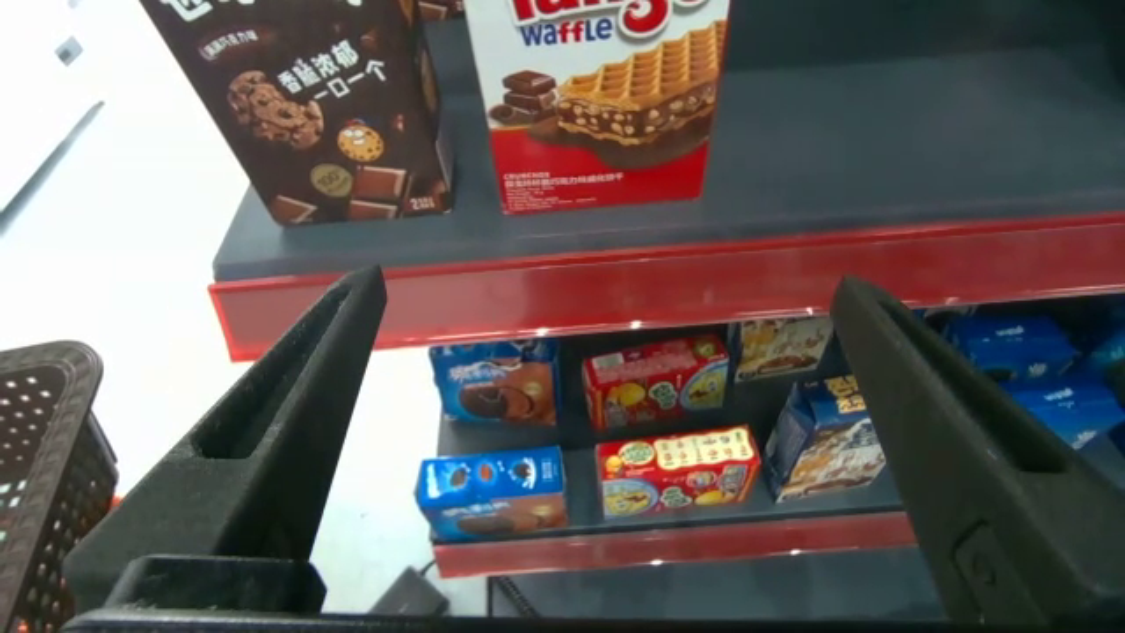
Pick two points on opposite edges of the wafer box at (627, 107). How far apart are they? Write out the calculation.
Actual size ≈ 9.5 cm
Edge pixels: (486, 107), (716, 107)
Size in pixels = 716 − 486 = 230 px
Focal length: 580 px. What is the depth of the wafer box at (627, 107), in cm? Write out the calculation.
Depth = focal length × actual size / size in pixels = 580 × 9.5 / 230 = 24.0 cm
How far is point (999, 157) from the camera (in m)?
0.279
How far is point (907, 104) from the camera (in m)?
0.306
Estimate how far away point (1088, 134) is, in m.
0.287
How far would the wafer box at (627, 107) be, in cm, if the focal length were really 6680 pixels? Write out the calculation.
Depth = focal length × actual size / size in pixels = 6680 × 9.5 / 230 = 275.9 cm
